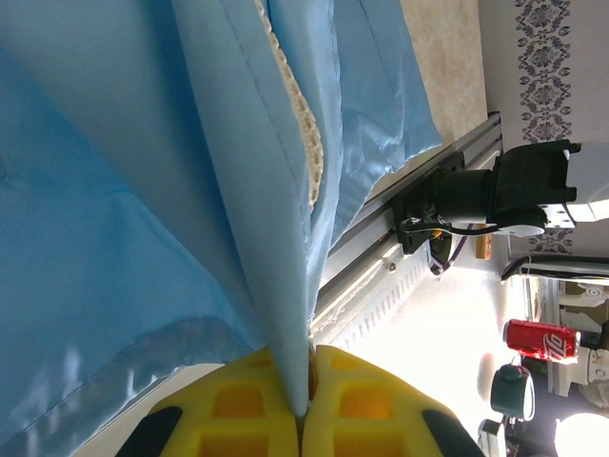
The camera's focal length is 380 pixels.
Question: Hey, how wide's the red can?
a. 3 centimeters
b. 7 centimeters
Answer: b

